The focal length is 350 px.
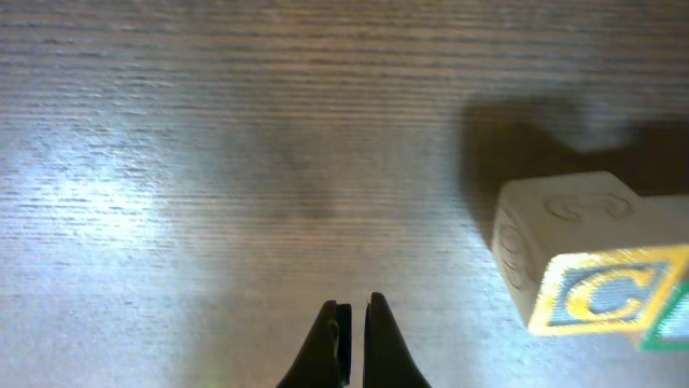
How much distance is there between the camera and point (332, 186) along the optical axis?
102 millimetres

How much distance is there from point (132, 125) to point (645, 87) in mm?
130

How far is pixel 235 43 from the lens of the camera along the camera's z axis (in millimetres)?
80

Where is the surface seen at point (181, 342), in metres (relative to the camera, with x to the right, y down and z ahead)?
(-0.070, 0.063, 0.148)

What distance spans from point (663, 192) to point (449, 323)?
0.271 feet

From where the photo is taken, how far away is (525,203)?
0.298 ft

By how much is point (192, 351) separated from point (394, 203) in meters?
0.12

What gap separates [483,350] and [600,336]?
47mm

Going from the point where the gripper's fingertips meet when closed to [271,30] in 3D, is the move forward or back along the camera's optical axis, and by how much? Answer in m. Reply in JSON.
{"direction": "back", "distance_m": 0.017}

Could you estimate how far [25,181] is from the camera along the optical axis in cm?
10.2

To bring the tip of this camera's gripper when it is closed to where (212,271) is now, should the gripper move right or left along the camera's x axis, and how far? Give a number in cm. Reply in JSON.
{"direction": "left", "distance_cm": 4.6}

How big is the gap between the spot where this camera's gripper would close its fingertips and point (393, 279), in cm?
3.4

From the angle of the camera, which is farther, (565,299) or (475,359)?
(475,359)

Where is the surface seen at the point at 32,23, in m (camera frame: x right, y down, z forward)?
(-0.070, -0.039, 0.078)

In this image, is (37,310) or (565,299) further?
(37,310)

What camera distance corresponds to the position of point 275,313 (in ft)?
0.45

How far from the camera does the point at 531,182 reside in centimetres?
9.7

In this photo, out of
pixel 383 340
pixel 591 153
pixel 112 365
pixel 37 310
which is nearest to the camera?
pixel 383 340

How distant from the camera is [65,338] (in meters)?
0.15

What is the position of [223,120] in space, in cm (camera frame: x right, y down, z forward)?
(-3.2, -1.9, 9.1)

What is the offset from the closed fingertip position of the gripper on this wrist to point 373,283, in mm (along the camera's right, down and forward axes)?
(11, -2, 30)

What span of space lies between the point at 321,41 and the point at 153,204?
7.0 cm

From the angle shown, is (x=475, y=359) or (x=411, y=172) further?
(x=475, y=359)

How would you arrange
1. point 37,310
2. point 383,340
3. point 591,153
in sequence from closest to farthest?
1. point 383,340
2. point 591,153
3. point 37,310

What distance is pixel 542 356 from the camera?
15.2 centimetres

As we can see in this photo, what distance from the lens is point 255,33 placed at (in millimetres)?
79
